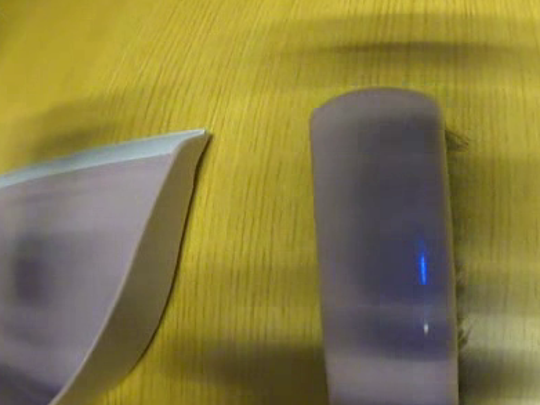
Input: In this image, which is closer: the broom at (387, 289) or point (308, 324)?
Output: the broom at (387, 289)
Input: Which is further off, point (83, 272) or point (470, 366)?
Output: point (83, 272)
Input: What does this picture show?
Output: A pale purple dustpan with a light blue edge and a matching hand brush with dark bristles lie on a yellowish wood-grain surface.
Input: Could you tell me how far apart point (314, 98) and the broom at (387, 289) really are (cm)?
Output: 12cm
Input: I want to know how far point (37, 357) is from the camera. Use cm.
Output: 21cm
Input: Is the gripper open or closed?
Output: Can't tell; its fingers aren't in view
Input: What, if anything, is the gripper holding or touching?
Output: Nothing that can be seen
